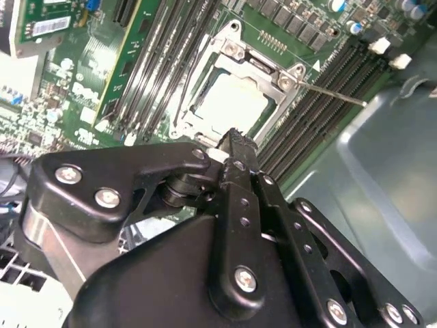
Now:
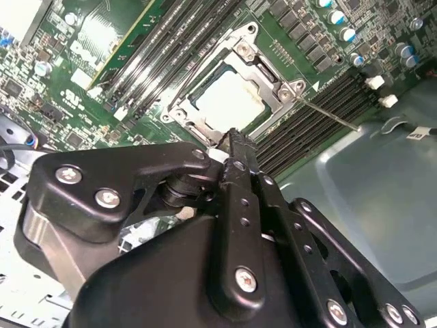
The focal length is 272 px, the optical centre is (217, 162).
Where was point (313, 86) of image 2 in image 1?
[314, 66]
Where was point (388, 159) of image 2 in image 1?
[413, 125]
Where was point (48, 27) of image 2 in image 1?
[50, 77]
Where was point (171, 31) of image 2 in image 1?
[157, 50]
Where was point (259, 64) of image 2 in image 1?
[251, 59]
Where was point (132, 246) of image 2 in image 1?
hidden
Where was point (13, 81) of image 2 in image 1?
[33, 132]
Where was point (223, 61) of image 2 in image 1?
[214, 65]
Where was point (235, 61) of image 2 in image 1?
[226, 63]
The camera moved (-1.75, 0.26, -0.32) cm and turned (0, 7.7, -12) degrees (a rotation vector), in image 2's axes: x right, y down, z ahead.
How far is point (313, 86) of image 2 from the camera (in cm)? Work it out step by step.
Match in image 1: (314, 66)
Lens distortion: small
Corrected for the turn = (314, 66) rotated by (0, -7.7, 12) degrees = (292, 88)
Parallax in x = 292 − 313 = -21 px
Pixels from centre = 292 − 217 = 75 px
Depth = (focal length × move right − pixels from centre × move ahead) ÷ parallax = (272 × (-1.75) − 75 × (-0.32)) ÷ (-21) = (-476 − (-24)) ÷ (-21) = -452 ÷ (-21) = 21.5 cm
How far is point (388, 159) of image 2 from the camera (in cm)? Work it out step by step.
Match in image 1: (413, 125)
Lens distortion: small
Corrected for the turn = (413, 125) rotated by (0, -7.7, 12) degrees = (365, 163)
Parallax in x = 365 − 388 = -23 px
Pixels from centre = 365 − 217 = 148 px
Depth = (focal length × move right − pixels from centre × move ahead) ÷ parallax = (272 × (-1.75) − 148 × (-0.32)) ÷ (-23) = (-476 − (-47.36)) ÷ (-23) = -428.64 ÷ (-23) = 18.6 cm
